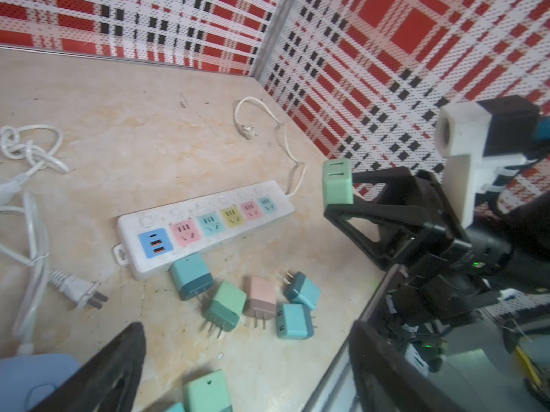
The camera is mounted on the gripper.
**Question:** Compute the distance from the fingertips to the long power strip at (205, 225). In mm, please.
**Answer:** 256 mm

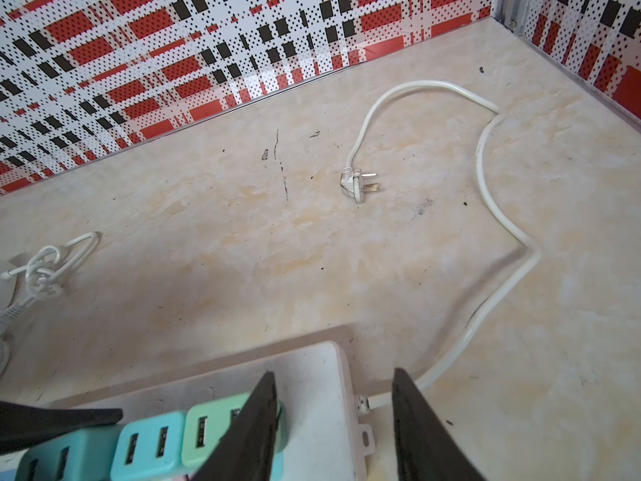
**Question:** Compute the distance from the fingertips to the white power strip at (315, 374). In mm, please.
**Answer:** 95 mm

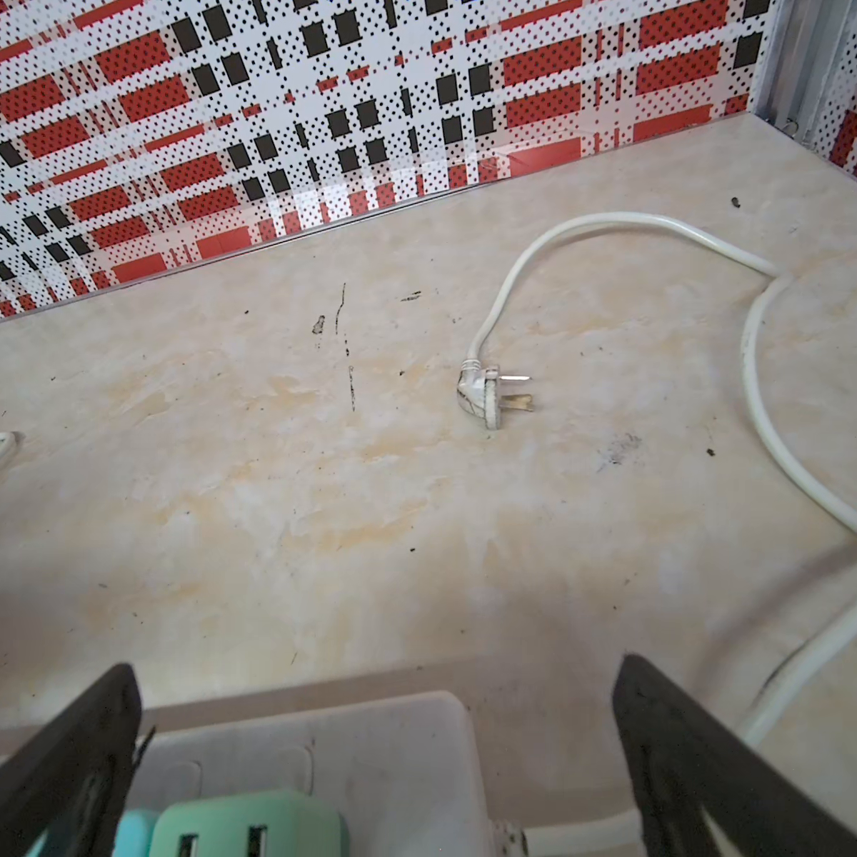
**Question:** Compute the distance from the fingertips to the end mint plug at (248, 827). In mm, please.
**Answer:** 60 mm

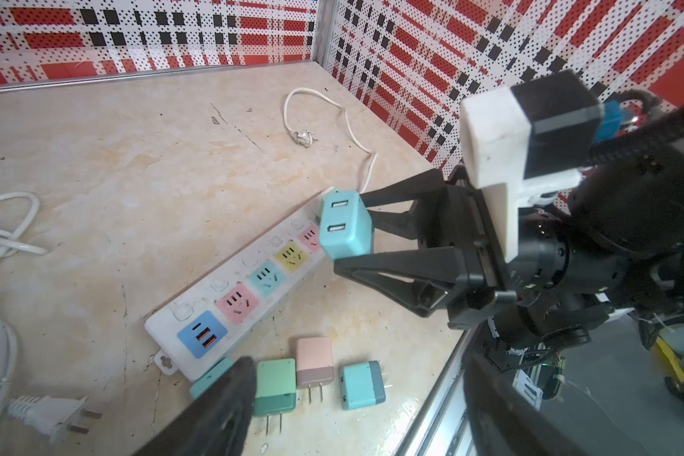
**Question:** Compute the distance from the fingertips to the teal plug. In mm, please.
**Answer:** 79 mm

